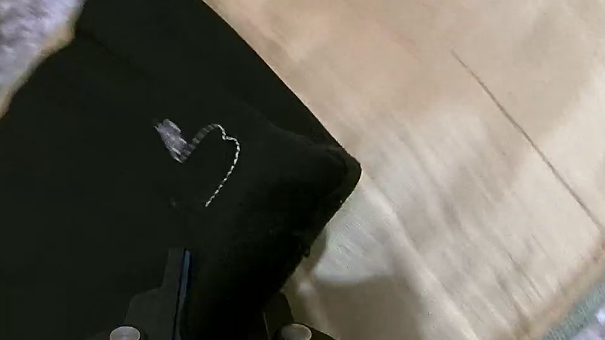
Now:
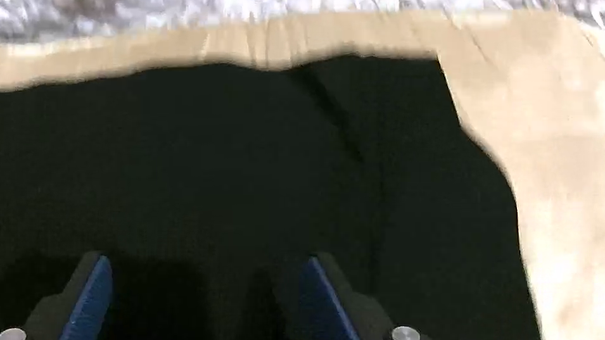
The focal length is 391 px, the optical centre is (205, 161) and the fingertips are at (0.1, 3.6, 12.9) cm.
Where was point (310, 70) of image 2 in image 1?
[76, 29]
